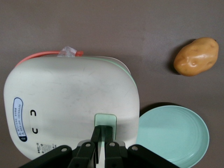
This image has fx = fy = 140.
**camera to the small pale green button seen at x=105, y=121 distance pls**
approximately 16.2 cm

**Estimate how far from the lens the lumpy potato seen at x=195, y=56 is.**
approximately 26.2 cm

**Need depth of the glossy green plate seen at x=174, y=135 from the camera.**
approximately 35.6 cm

**Pick the nearer of the surface at x=96, y=23 and the surface at x=17, y=134.**
the surface at x=17, y=134

